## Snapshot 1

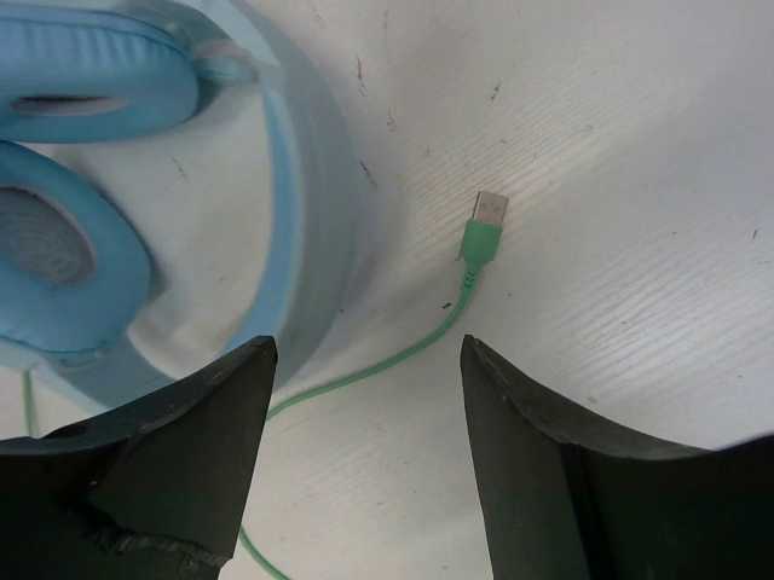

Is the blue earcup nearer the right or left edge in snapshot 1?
left

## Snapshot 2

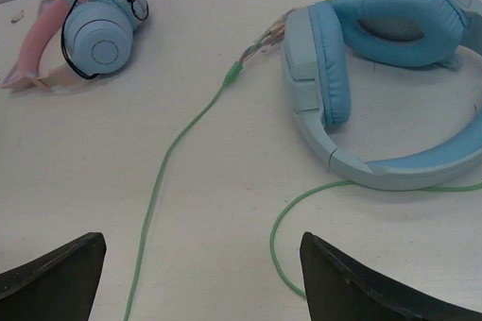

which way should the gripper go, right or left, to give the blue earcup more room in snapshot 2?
left

